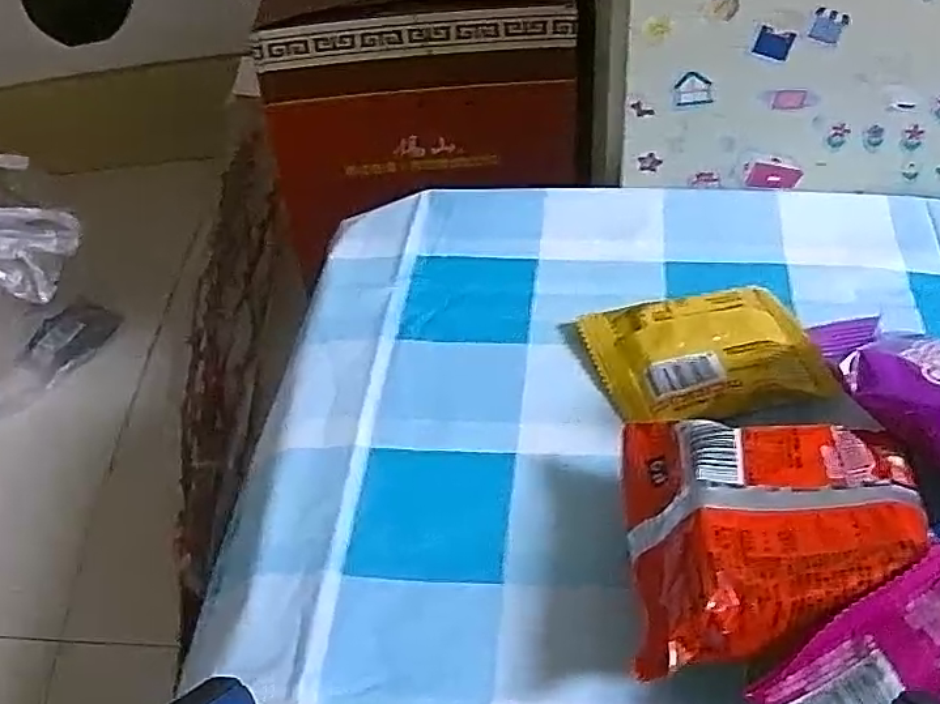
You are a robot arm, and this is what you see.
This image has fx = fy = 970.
Query: If a cursor that belongs on the yellow packet at (706, 357) sat on the pink snack packet at (924, 628) instead, which way would it be off, left or right?
Result: right
Query: The red snack packet at (765, 528) would end up on which side, right or left, if the picture were turned through 360°?
Result: right
Query: If detections are sorted by top-left-origin y in ascending order, which comes first, the pink snack packet at (924, 628) or the yellow packet at (706, 357)?
Result: the yellow packet
Query: Suppose the picture is shown in a mirror. Does the red snack packet at (765, 528) then appear on the right?
Result: no
Query: Knock the yellow packet at (706, 357) into the pink snack packet at (924, 628): which way does the pink snack packet at (924, 628) go on camera, left or right?
Result: right
